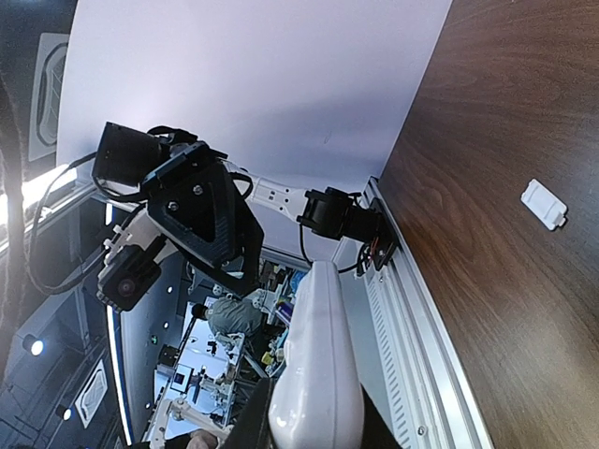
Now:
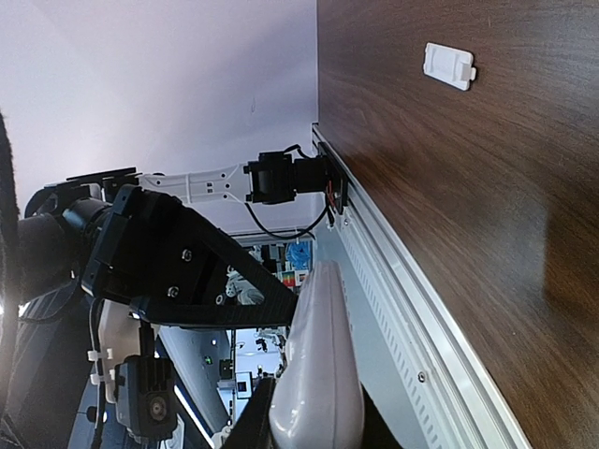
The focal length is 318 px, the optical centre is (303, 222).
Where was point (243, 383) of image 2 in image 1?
[182, 376]
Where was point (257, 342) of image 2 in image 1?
[209, 344]
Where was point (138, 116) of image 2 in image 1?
[220, 99]
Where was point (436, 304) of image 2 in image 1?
[458, 376]
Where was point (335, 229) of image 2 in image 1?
[362, 280]
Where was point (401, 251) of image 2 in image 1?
[436, 324]
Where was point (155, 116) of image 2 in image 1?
[236, 107]
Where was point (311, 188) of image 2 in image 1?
[357, 236]
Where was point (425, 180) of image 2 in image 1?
[486, 278]
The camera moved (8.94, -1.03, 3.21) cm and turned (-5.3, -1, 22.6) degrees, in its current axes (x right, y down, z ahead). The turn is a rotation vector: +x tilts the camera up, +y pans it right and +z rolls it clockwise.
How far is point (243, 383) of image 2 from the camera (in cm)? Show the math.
Same point in image 1: (182, 376)
Lens distortion: too large to triangulate
Depth by eye ≈ 322.3 cm
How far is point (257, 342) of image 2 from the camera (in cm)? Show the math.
Same point in image 1: (209, 344)
Lens distortion: too large to triangulate
Depth by eye ≈ 374.9 cm
